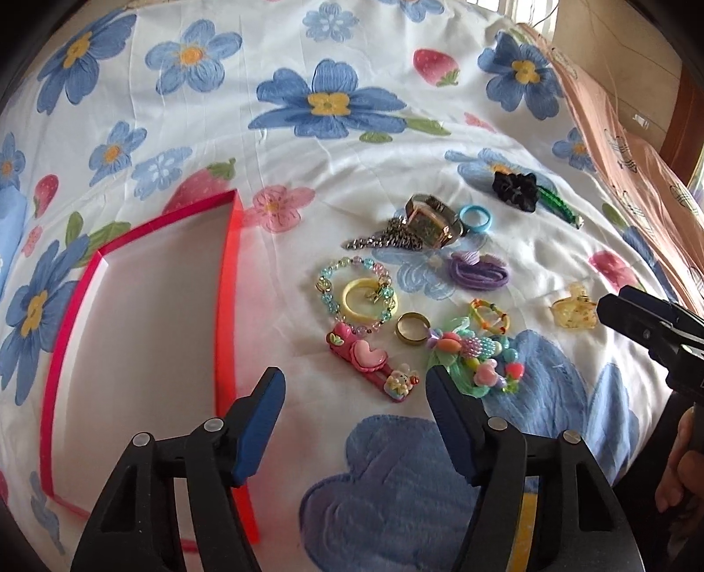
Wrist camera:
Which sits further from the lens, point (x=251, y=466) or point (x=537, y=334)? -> Farther: point (x=537, y=334)
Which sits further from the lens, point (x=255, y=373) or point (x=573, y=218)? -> Farther: point (x=573, y=218)
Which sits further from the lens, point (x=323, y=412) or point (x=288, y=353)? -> Farther: point (x=288, y=353)
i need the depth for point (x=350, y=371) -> 15.5 centimeters from the camera.
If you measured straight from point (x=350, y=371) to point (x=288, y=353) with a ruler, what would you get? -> Approximately 4.0 centimeters.
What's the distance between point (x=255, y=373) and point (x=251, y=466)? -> It comes to 9.0 centimeters.
